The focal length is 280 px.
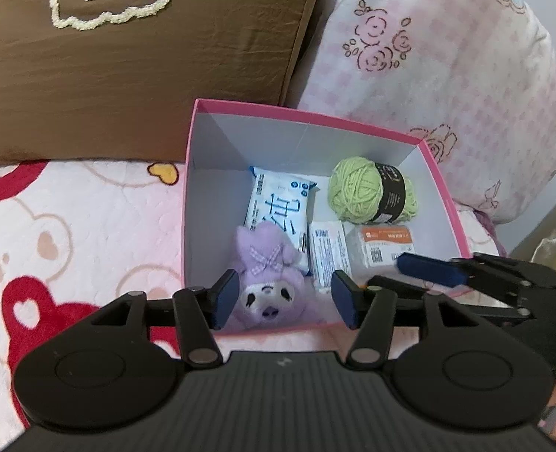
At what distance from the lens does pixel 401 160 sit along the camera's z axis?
0.345 meters

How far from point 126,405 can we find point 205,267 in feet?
0.771

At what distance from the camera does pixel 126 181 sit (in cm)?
28.6

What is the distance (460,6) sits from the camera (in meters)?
0.173

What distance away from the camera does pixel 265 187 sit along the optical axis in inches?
12.14

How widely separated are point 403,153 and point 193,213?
0.275 meters

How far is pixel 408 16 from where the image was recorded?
0.194 meters

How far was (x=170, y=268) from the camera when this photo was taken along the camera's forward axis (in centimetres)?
26.4

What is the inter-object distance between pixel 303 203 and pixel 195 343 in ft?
0.832

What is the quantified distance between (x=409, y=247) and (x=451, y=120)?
0.594 ft

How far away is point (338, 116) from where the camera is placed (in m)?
0.296

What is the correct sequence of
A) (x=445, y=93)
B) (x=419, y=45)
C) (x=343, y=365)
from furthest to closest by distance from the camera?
(x=445, y=93) > (x=419, y=45) > (x=343, y=365)

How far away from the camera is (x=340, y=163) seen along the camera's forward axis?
0.320 metres

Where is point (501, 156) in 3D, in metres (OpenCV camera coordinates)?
(0.367, -0.111, 0.335)

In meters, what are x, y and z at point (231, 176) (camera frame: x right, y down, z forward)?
(-0.057, -0.060, 0.332)

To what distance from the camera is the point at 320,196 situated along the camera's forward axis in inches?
14.00

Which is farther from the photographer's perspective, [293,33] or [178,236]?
[178,236]

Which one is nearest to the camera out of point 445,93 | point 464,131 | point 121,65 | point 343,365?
point 343,365

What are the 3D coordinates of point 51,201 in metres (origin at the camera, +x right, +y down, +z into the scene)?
(-0.267, -0.025, 0.244)

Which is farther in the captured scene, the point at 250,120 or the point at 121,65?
the point at 250,120

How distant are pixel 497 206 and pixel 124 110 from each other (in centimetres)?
62.5

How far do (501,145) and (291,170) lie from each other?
344 millimetres
